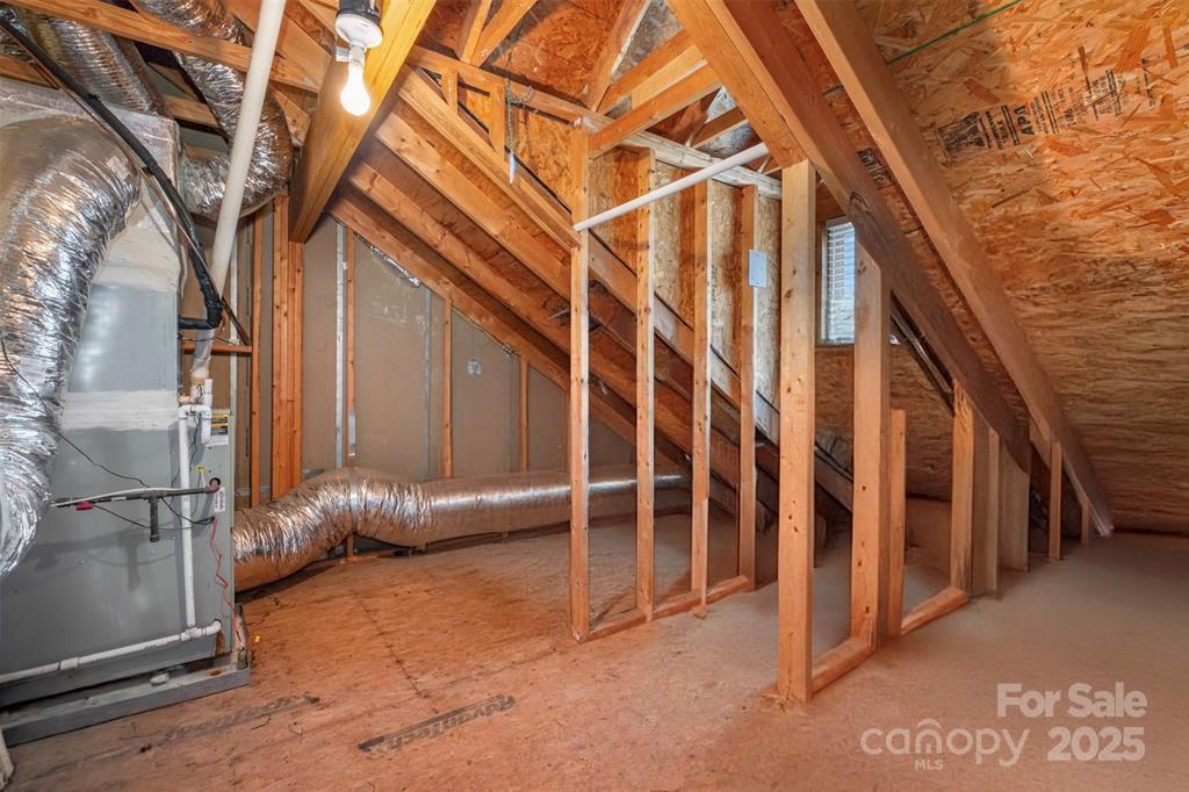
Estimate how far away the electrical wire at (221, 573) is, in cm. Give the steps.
Endpoints: (216, 516), (222, 617)
True size ≈ 38.9 cm
Size in pixels = √((222 − 216)² + (617 − 516)²) = 101 px
Focal length ≈ 500 px
Depth = focal length × true size ÷ size in pixels = 500 × 38.9 ÷ 101 = 192.6 cm
